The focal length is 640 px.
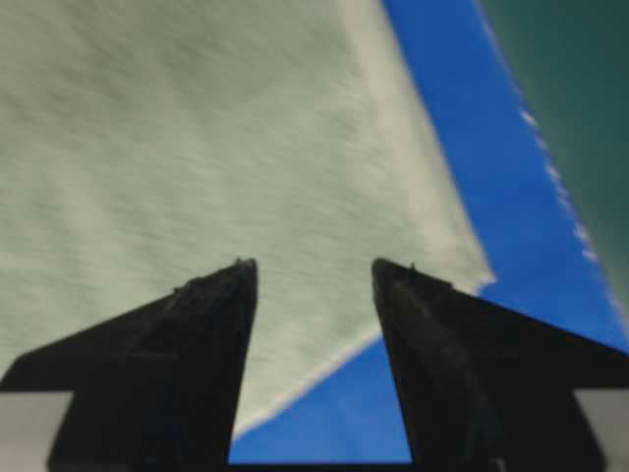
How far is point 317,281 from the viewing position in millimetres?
317

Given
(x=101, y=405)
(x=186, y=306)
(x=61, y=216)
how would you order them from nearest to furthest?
(x=101, y=405) → (x=186, y=306) → (x=61, y=216)

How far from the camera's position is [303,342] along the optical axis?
319 mm

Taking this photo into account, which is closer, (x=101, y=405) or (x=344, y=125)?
(x=101, y=405)

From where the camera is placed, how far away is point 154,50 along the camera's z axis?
295mm

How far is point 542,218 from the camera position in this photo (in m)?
0.332

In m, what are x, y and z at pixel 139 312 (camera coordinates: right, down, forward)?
(-0.029, 0.011, 0.108)

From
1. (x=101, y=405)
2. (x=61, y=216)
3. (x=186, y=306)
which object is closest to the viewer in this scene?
(x=101, y=405)

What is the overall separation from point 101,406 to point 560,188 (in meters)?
0.301

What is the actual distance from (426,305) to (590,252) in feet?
0.853

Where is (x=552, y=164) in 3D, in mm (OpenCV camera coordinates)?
(125, -41, 328)

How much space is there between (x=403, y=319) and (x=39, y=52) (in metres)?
0.235

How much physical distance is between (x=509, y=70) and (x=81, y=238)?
8.83 inches

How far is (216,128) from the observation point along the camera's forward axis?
30.2 centimetres

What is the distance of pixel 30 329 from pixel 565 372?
272 mm

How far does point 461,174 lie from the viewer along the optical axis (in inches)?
12.68

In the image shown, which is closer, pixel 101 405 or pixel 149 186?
pixel 101 405

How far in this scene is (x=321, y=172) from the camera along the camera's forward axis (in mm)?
312

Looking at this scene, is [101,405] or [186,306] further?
[186,306]

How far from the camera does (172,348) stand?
3.63 inches

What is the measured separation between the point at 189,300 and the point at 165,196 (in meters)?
0.196

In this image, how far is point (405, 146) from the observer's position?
0.316 metres

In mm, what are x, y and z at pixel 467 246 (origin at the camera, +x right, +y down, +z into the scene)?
(80, 1, 326)
